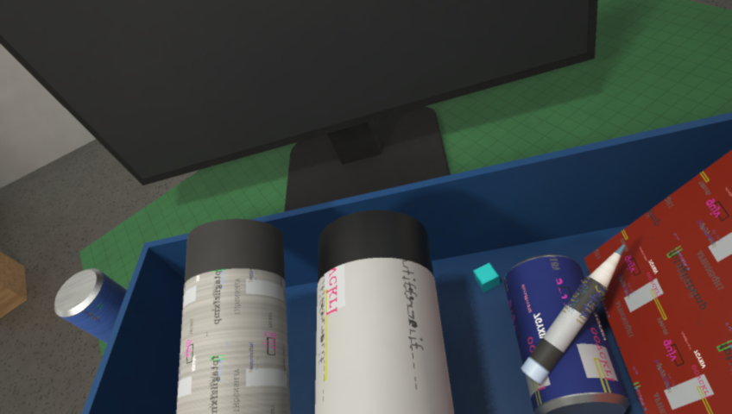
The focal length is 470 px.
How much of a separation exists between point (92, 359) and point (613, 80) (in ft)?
5.387

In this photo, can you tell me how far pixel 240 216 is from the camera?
652 millimetres

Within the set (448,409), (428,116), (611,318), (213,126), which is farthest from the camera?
(428,116)

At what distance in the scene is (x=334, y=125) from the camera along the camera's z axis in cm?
57.5

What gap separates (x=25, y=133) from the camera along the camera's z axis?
2.318 metres

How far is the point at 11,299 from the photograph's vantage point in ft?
5.793

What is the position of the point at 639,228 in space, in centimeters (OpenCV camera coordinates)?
(21.3, 1.7, 36.6)

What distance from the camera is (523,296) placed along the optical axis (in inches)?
15.14

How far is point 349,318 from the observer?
0.297m

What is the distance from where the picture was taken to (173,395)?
47.0 cm

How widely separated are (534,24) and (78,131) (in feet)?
8.327

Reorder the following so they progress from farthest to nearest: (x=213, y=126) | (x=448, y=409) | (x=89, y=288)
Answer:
(x=213, y=126) > (x=89, y=288) > (x=448, y=409)

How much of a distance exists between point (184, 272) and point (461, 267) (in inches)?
11.82

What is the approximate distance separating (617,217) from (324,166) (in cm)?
36.5

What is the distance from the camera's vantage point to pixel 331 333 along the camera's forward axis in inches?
11.84

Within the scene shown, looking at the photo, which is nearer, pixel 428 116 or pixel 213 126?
pixel 213 126

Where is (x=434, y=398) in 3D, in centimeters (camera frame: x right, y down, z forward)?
(4.0, 11.2, 27.4)

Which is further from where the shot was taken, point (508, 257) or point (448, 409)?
point (508, 257)

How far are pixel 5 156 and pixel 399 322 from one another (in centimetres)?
277.8

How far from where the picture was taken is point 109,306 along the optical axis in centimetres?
45.9

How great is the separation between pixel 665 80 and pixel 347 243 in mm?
477

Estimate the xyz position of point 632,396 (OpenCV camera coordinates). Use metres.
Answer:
(0.209, 0.149, 0.368)
